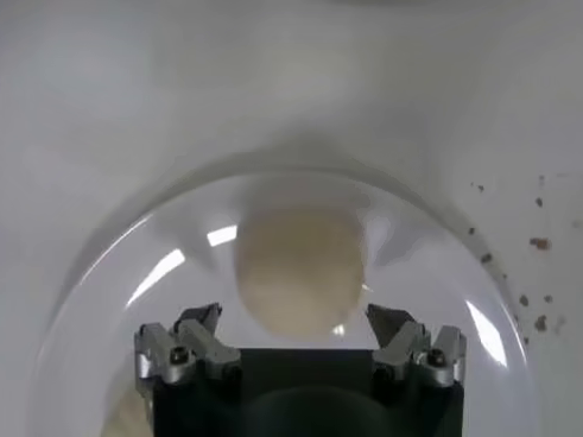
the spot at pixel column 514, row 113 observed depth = 11.0 inches.
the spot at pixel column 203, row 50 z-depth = 10.4 inches.
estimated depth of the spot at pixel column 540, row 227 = 10.9 inches.
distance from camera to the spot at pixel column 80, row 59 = 10.2 inches.
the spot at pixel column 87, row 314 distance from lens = 9.5 inches.
